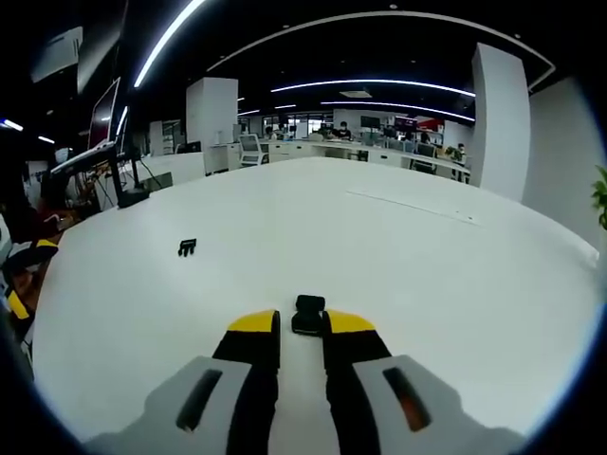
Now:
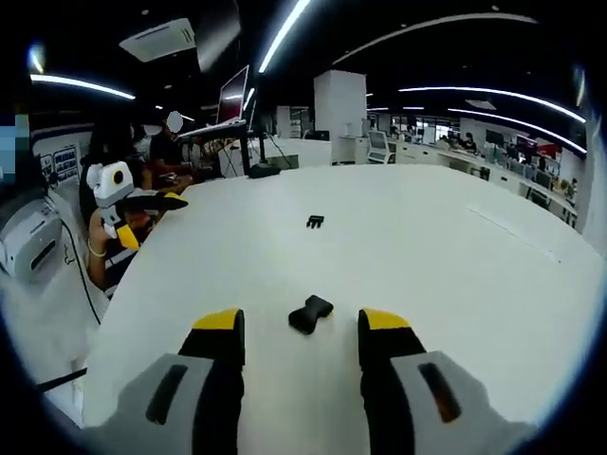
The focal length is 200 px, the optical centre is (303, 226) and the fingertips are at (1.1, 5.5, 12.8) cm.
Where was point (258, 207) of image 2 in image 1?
[128, 241]
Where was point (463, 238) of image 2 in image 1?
[358, 224]
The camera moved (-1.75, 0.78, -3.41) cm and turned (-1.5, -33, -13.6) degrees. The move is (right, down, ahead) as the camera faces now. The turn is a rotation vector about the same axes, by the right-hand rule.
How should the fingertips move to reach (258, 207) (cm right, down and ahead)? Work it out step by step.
Match in image 1: (128, 241)
Lens distortion: too large to triangulate
Depth ≈ 34.4 cm
Right of the camera ≈ -7.8 cm
Down from the camera ≈ -3.5 cm
Offset = (right, down, depth) − fingertips = (-7.8, -3.5, 34.4) − (1.1, 5.5, 12.8) = (-8.9, -9.0, 21.6) cm
Between the fingers? no
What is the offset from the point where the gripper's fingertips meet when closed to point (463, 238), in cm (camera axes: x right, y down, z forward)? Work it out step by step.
Match in image 1: (358, 224)
Lens distortion: too large to triangulate
Depth ≈ 21.6 cm
Right of the camera ≈ 22.7 cm
Down from the camera ≈ 1.7 cm
Offset = (right, down, depth) − fingertips = (22.7, 1.7, 21.6) − (1.1, 5.5, 12.8) = (21.6, -3.8, 8.8) cm
Between the fingers? no
